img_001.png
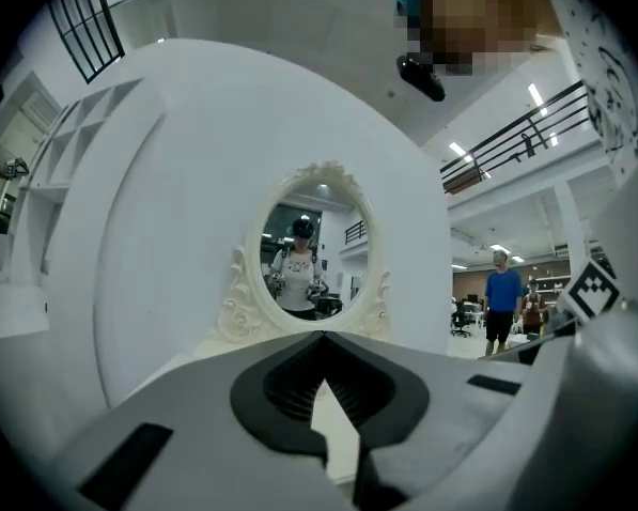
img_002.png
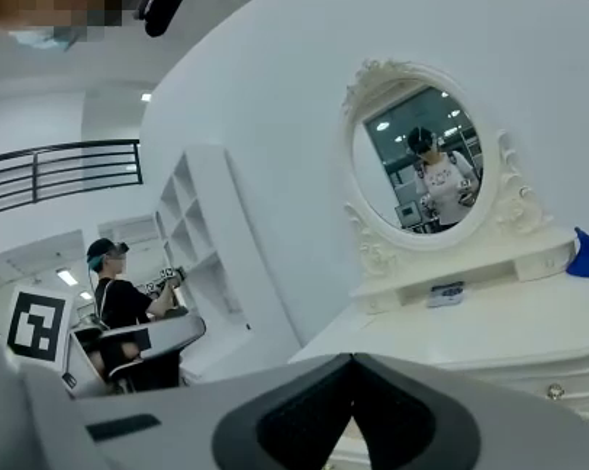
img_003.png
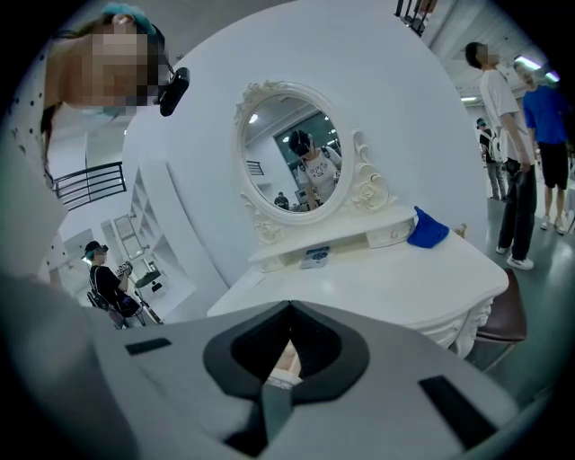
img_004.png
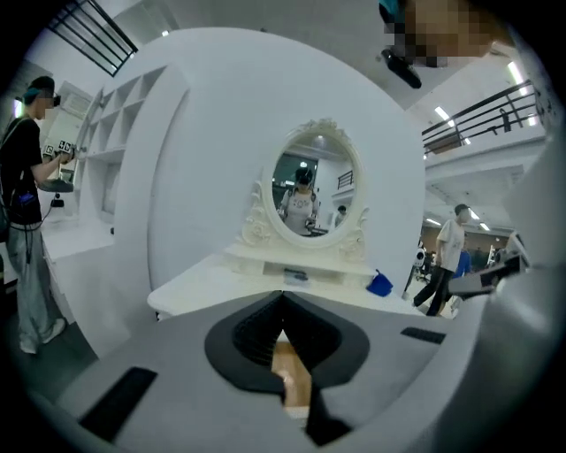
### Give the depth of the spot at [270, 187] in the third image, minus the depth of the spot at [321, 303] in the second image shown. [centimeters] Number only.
-45.6

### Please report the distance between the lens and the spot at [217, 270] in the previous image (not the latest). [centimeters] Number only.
112.2

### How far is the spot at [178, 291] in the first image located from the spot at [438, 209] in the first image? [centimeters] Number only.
147.0

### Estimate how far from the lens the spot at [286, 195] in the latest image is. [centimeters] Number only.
66.6

